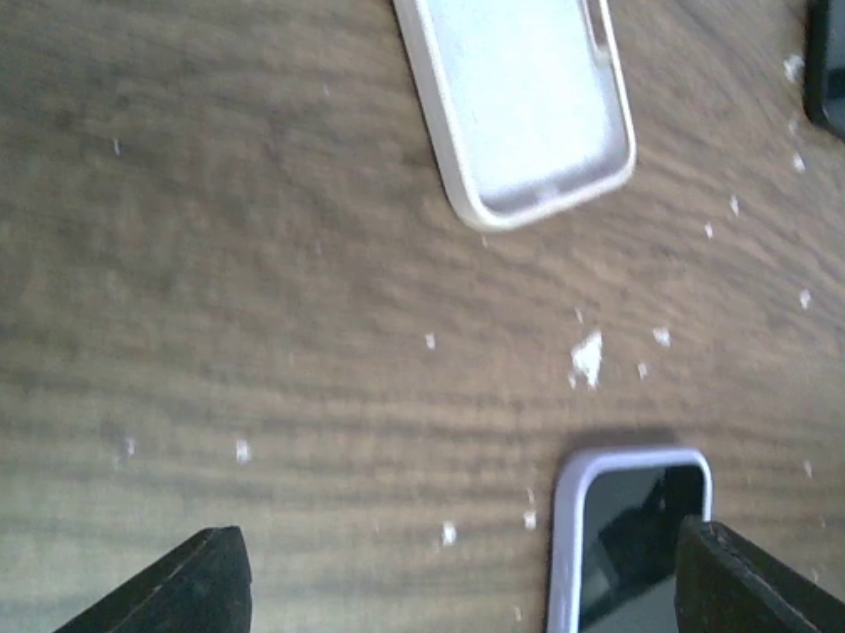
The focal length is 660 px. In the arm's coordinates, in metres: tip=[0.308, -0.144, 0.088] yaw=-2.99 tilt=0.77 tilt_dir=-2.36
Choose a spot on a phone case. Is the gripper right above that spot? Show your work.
Phone case: pixel (503, 7)
Where the gripper would land: (258, 470)
Gap right in the image ≈ 0.076 m
Gap up in the image ≈ 0.130 m
Image right, in the arm's axes = (cos(yaw), sin(yaw)) = (cos(-2.99), sin(-2.99)) = (-0.989, -0.151)
Image up, in the arm's axes = (-sin(yaw), cos(yaw)) = (0.151, -0.989)
Move = gap right × image right + gap up × image up = 0.076 × (-0.989, -0.151) + 0.130 × (0.151, -0.989) = (-0.056, -0.140) m
New position = tip + move = (0.308, -0.144) + (-0.056, -0.140) = (0.252, -0.284) m
Length of the move = √((-0.056)² + (-0.140)²) = 0.151 m
Lined up (within 0.02 m)? 0.151 ≥ 0.02, so no
